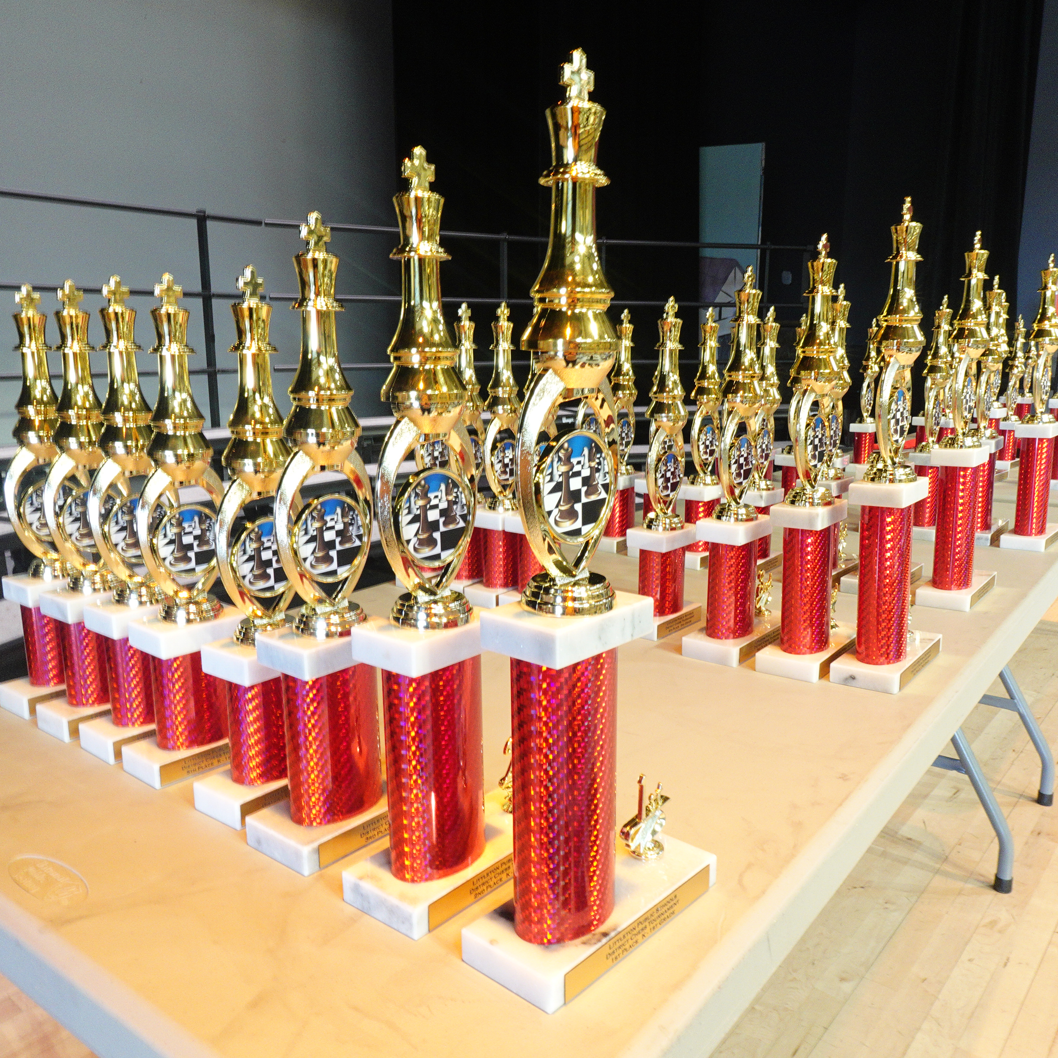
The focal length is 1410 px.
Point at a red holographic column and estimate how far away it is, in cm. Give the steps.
Position in the image: (565, 797)
Opposite edges: (556, 943), (568, 667)
Size in the image = sqrt((568 - 556)^2 + (943 - 667)^2) = 276 px
True size: about 13.2 cm
Depth = focal length * true size / size in the image = 1410 * 13.2 / 276 = 67.4 cm
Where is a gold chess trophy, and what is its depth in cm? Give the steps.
Position in the image: (426, 422)
Opposite edges: (418, 147), (430, 625)
Size in the image = sqrt((430 - 418)^2 + (625 - 147)^2) = 478 px
True size: about 24.9 cm
Depth = focal length * true size / size in the image = 1410 * 24.9 / 478 = 73.4 cm
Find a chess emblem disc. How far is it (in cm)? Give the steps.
Position in the image: (575, 485)
Opposite edges: (571, 542), (579, 430)
Size in the image = sqrt((579 - 571)^2 + (542 - 430)^2) = 112 px
True size: about 5.3 cm
Depth = focal length * true size / size in the image = 1410 * 5.3 / 112 = 66.7 cm
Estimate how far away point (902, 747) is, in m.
0.93
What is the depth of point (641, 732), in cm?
96.8
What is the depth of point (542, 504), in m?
0.66
